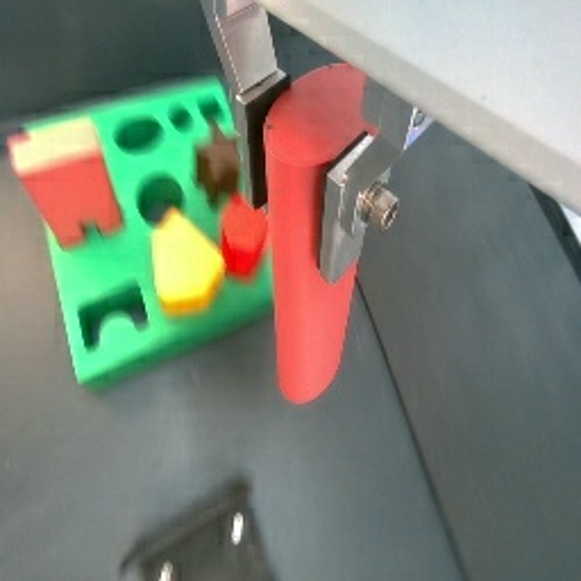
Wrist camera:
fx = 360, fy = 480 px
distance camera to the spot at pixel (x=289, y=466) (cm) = 40
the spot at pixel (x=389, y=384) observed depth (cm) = 46
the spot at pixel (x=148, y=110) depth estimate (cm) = 43
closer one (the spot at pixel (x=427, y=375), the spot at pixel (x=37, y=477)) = spot at pixel (x=37, y=477)
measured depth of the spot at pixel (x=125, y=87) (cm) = 48
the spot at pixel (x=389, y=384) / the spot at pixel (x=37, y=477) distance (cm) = 40
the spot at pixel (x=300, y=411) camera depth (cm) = 42
